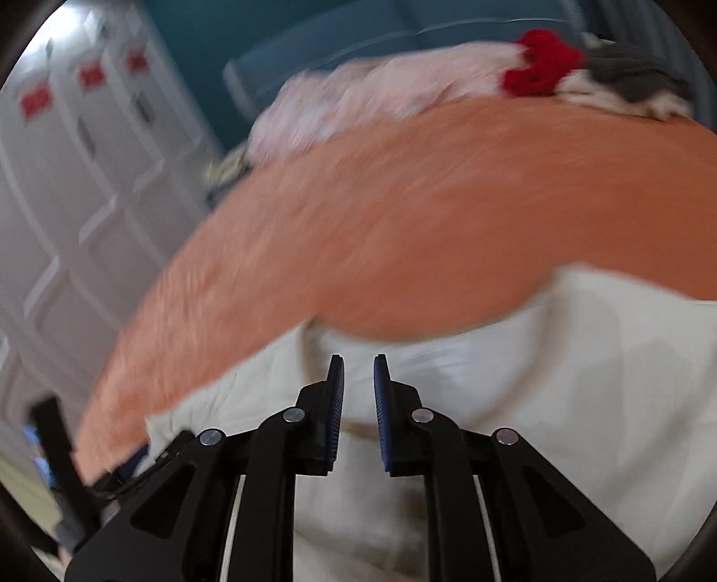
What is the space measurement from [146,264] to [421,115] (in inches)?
50.43

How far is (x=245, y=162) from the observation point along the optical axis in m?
1.272

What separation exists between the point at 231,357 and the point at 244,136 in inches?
64.79

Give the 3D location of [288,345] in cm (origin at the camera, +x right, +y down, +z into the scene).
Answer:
(-4.8, 3.8, 18.2)

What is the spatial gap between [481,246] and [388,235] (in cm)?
10.0

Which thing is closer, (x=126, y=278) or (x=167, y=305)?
(x=167, y=305)

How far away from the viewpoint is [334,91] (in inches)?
31.62

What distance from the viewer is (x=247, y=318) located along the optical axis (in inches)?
10.99

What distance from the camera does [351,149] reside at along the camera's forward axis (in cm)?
61.5

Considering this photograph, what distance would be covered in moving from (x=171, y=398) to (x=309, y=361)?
195 millimetres

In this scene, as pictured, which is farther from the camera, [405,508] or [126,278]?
[126,278]

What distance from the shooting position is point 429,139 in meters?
0.475

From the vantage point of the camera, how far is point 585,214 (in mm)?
189

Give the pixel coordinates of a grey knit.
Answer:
(636, 76)

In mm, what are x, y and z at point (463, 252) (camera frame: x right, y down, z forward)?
(88, -32, 222)

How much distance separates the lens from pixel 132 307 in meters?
0.906

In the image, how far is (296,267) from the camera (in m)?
0.312

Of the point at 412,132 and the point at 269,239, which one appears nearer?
the point at 269,239
